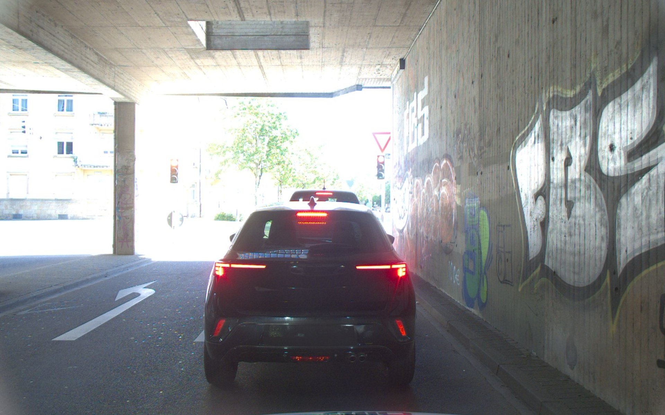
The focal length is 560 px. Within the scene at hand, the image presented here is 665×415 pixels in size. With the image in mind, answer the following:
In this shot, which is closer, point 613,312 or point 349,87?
point 613,312

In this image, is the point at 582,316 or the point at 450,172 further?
the point at 450,172

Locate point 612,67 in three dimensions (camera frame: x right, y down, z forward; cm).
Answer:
(206, -98, 420)

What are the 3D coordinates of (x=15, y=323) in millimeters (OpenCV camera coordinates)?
(-4029, 1422, 6989)

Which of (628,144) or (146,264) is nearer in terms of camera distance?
(628,144)

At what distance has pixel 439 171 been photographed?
10.0 meters

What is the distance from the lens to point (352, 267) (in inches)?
170

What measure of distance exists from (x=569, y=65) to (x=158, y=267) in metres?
10.9

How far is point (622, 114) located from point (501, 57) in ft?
9.35

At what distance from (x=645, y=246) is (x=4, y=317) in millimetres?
7544

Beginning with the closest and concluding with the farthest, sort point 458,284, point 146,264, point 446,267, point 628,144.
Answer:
point 628,144 → point 458,284 → point 446,267 → point 146,264

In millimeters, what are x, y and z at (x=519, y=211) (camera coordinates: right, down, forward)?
(1979, 71, 6089)

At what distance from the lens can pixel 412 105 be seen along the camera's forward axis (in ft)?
41.6

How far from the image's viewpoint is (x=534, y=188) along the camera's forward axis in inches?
223

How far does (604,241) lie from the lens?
4300 mm

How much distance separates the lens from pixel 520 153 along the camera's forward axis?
6.06 meters

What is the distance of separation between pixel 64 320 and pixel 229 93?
1124 cm

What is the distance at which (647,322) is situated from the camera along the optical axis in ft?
12.2

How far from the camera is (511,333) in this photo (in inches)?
246

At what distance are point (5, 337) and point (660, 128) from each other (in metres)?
6.72

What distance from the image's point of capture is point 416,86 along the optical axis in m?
12.1

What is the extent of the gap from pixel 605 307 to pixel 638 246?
660 mm

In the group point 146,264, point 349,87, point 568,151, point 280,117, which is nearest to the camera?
point 568,151
